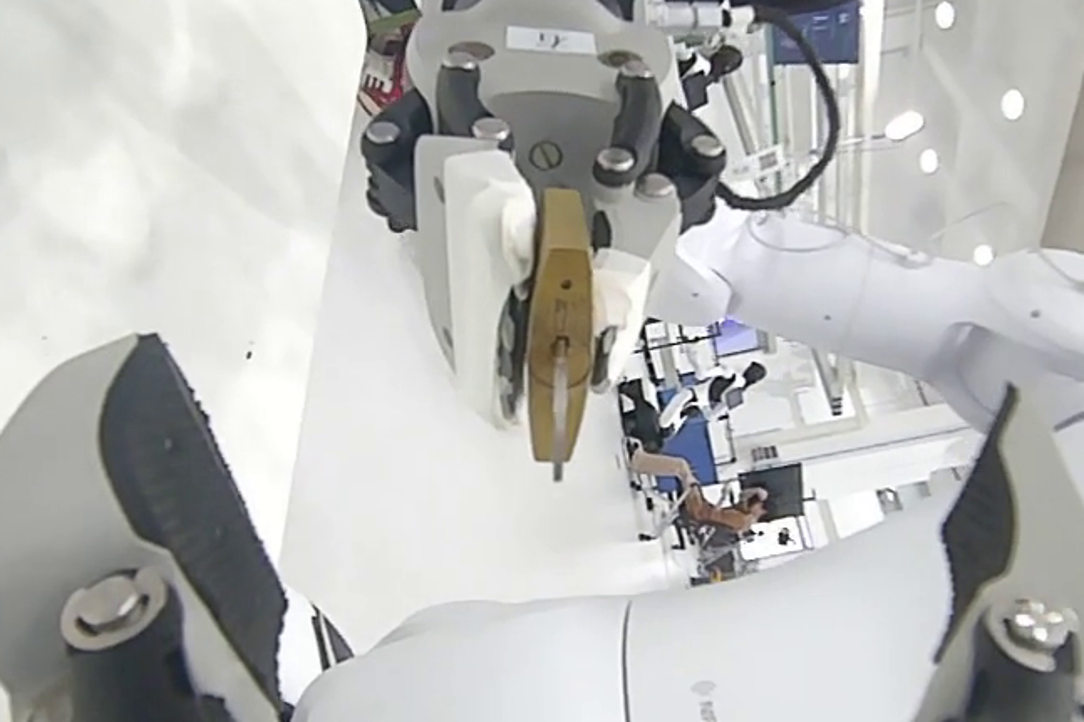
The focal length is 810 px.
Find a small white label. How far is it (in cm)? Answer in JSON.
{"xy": [520, 37], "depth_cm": 21.2}
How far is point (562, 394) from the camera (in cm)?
14.9
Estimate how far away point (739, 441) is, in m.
5.79
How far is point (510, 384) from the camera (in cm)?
16.5
